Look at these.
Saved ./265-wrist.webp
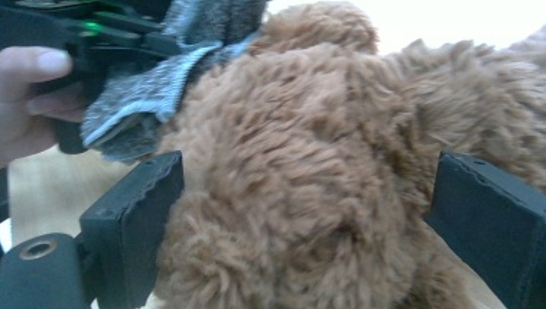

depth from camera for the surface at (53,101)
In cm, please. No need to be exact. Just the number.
19

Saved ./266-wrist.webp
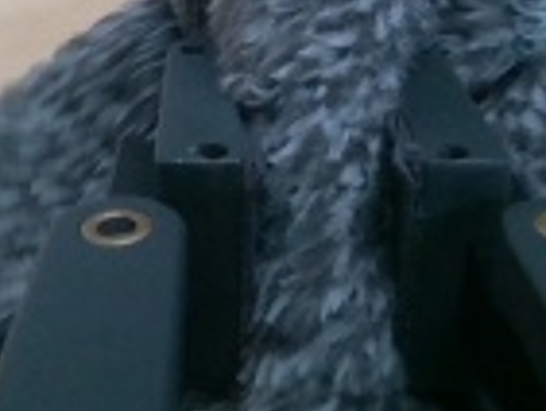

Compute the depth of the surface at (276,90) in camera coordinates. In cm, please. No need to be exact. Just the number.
9

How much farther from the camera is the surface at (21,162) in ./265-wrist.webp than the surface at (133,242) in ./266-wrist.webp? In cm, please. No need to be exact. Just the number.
31

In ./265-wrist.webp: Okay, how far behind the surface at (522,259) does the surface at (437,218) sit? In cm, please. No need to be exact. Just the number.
3

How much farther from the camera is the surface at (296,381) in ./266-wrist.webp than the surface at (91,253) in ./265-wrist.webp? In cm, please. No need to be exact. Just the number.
2

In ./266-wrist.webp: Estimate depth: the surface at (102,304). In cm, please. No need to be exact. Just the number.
7

